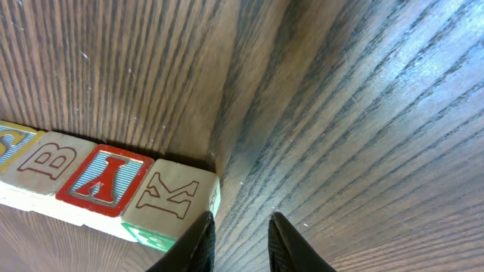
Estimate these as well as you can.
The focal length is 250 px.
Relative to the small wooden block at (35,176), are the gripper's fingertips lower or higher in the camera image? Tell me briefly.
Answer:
In the camera image, the gripper's fingertips appear lower than the small wooden block at (35,176).
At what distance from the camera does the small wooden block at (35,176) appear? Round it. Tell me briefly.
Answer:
Roughly 11 cm.
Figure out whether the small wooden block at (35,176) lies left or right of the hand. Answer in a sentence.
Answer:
That's left.
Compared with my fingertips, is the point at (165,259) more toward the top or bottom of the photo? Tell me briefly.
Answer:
The point at (165,259) is nearer the bottom of the photo than the fingertips.
